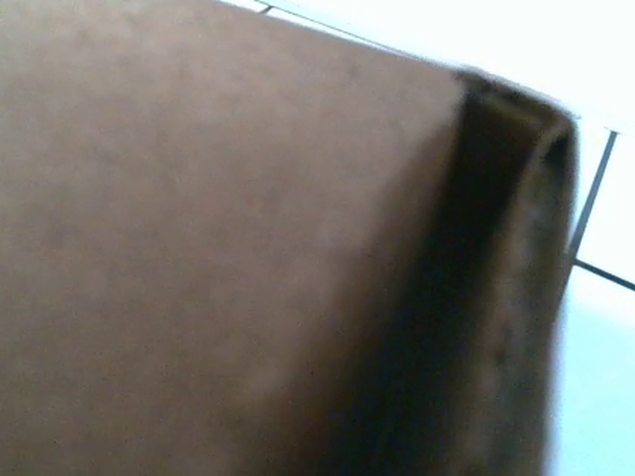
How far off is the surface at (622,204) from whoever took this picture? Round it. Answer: Roughly 11 in
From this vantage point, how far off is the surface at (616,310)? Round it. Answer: Roughly 9 in
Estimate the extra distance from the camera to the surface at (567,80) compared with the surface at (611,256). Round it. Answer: Roughly 3 in
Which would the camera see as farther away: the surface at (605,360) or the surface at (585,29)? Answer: The surface at (585,29)
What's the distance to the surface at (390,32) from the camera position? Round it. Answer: Roughly 14 in
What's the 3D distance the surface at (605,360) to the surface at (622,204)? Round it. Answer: Roughly 3 in
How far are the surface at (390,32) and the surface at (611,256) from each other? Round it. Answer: Roughly 7 in
